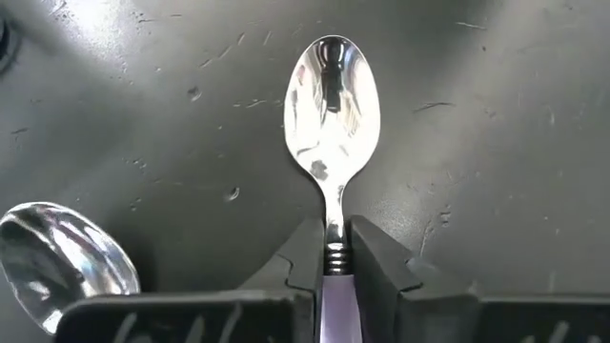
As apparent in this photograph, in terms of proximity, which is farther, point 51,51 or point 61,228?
point 51,51

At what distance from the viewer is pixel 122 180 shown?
0.355ft

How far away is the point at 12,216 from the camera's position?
88 millimetres

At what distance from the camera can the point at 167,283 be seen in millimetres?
101

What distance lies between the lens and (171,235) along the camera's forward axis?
4.09 inches

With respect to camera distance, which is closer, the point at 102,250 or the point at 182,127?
the point at 102,250

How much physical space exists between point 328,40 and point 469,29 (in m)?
0.06

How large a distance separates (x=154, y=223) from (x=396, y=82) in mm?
100

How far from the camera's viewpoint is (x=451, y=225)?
0.339ft

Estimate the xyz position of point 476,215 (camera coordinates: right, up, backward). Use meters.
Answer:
(0.057, -0.014, -0.104)

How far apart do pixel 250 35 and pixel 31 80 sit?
0.09m

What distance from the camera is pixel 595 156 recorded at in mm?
107

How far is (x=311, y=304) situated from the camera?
0.189 ft

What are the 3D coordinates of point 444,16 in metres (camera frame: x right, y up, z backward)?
(0.053, 0.062, -0.119)

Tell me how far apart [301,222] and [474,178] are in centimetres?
6.2

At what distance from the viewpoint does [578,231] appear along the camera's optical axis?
0.10 meters

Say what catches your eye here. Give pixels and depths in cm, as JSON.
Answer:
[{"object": "lilac handle", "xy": [340, 311], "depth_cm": 9.5}]
